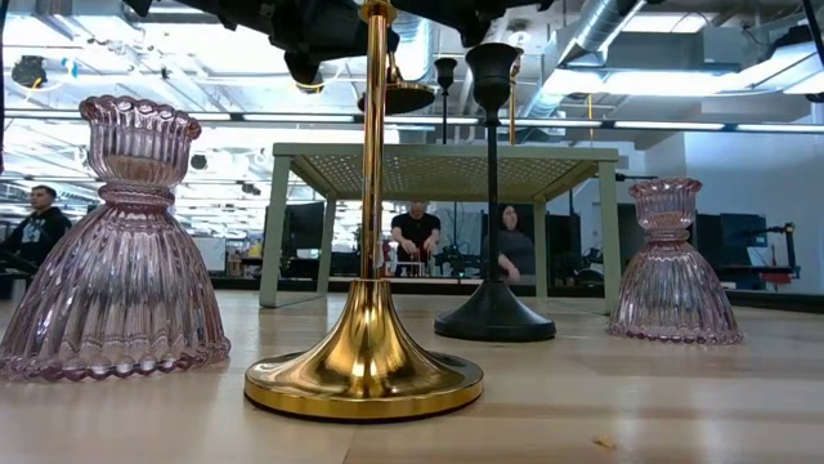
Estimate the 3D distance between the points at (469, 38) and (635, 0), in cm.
14.6
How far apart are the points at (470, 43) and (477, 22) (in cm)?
2.1
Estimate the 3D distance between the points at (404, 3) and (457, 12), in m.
0.048
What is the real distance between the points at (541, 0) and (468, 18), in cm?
9.7
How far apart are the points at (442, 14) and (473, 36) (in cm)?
5.1
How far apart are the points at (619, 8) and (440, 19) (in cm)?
15.5
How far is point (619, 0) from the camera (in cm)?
36.3
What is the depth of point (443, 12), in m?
0.377
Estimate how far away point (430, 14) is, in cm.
37.7
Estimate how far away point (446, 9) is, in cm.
37.7
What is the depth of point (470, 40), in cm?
42.6
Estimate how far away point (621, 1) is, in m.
0.362
